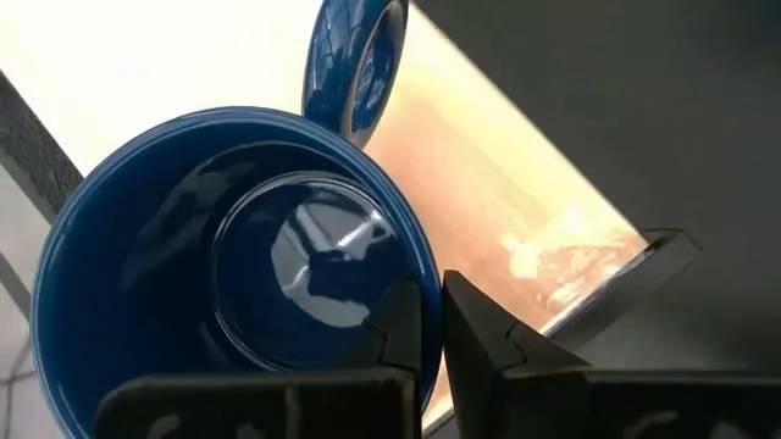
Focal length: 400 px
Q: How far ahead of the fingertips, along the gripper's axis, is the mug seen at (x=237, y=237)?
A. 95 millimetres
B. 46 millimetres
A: B. 46 millimetres
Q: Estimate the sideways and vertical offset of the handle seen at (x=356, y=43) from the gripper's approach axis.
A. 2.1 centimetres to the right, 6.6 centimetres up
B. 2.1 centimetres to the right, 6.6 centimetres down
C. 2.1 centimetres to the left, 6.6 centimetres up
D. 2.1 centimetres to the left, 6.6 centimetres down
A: C. 2.1 centimetres to the left, 6.6 centimetres up
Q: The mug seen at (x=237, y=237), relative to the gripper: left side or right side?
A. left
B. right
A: A. left
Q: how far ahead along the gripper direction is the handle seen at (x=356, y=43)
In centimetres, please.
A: 2.8 centimetres
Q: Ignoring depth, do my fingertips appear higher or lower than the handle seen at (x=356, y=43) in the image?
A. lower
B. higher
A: A. lower
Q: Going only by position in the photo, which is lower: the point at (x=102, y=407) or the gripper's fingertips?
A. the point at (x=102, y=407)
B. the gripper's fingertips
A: A. the point at (x=102, y=407)
